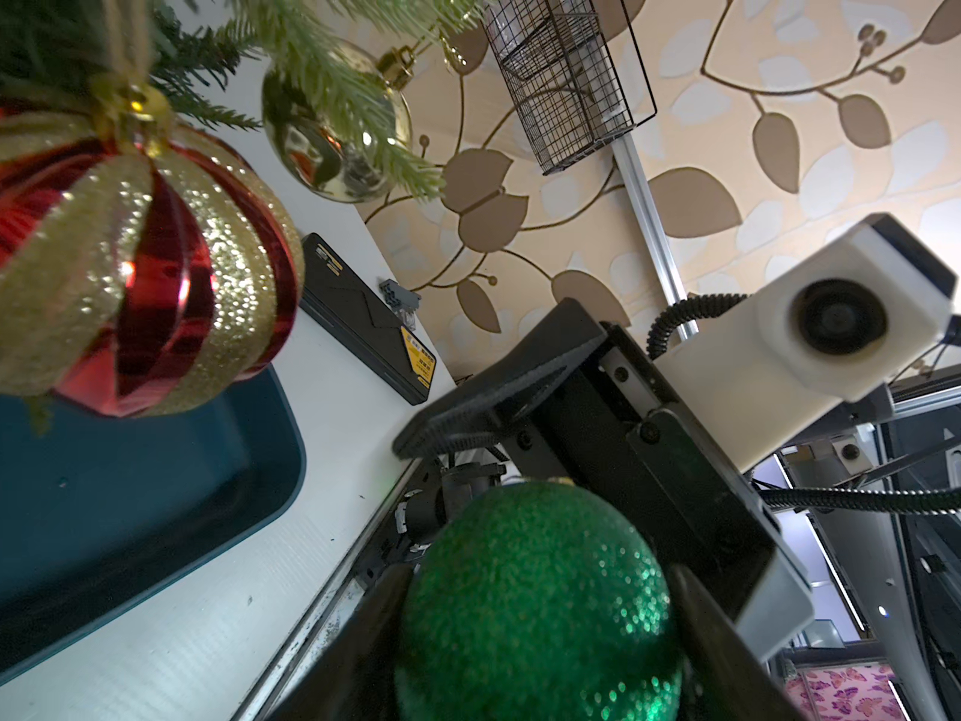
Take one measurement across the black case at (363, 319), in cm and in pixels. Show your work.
True span ≈ 8.4 cm
Edges: (340, 342), (383, 301)
Apparent span = sqrt((383 - 340)^2 + (342 - 301)^2) = 59 px
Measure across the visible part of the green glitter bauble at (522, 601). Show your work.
True span ≈ 5.0 cm
Edges: (406, 601), (669, 601)
Apparent span = 669 - 406 = 263 px
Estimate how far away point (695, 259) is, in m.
0.633
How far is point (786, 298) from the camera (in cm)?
11.9
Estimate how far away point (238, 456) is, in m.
0.364
